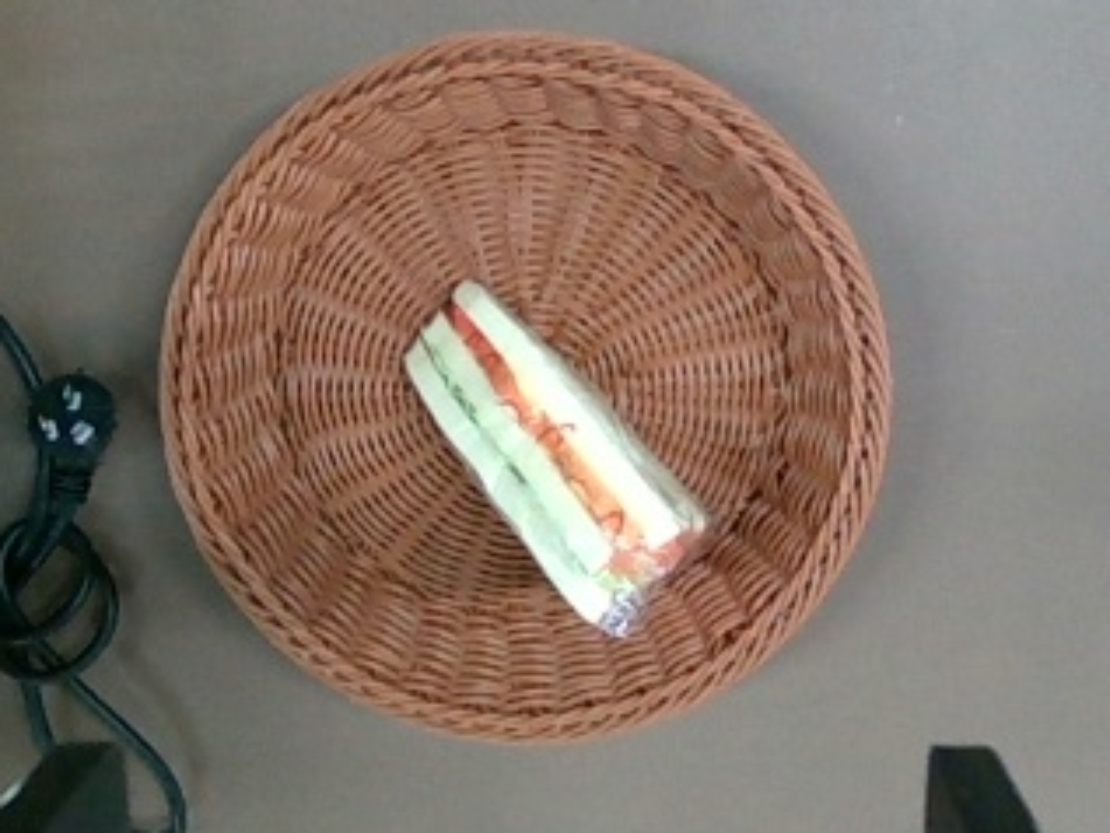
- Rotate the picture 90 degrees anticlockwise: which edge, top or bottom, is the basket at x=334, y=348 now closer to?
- Bottom
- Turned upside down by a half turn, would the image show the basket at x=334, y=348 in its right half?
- Yes
